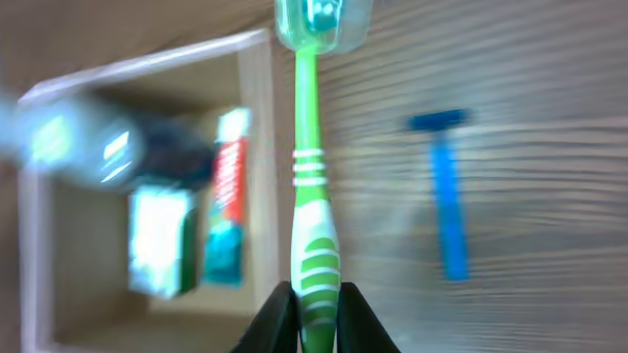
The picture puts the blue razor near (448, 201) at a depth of 0.235 metres.
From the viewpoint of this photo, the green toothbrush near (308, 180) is 0.092 metres away.
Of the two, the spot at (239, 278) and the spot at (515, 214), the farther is the spot at (239, 278).
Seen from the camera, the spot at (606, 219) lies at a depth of 0.204 metres.
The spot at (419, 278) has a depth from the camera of 0.239 metres.
